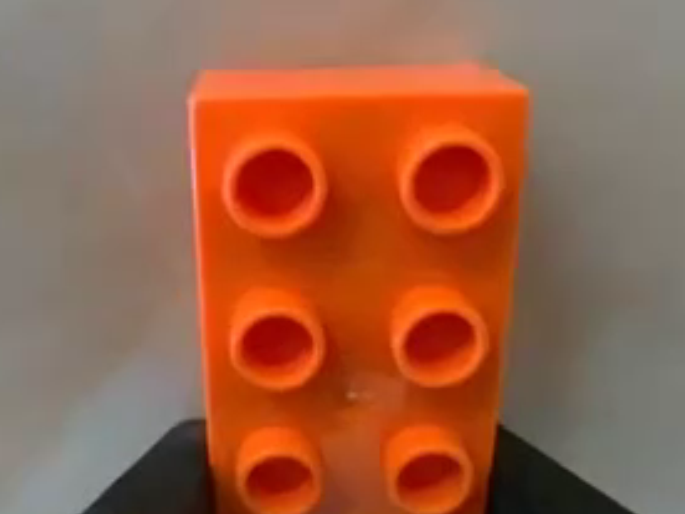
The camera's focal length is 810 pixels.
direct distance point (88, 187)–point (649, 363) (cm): 7.7
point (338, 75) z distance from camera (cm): 8.4
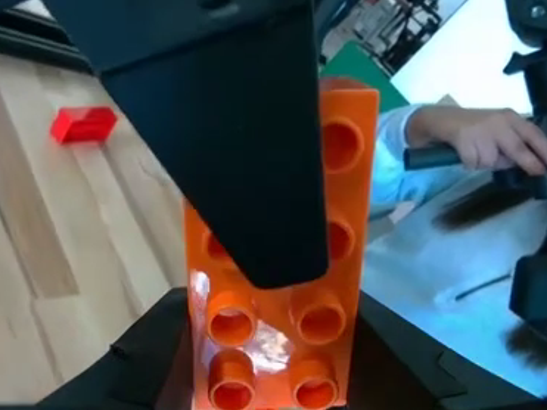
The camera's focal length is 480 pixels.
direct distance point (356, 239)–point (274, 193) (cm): 2.2
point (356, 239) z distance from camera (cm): 8.3
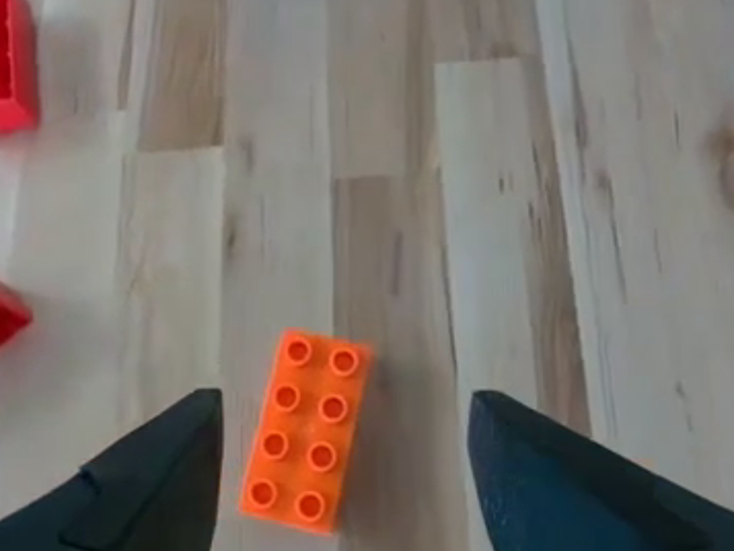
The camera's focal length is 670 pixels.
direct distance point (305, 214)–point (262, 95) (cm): 5.9
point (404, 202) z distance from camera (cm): 26.4
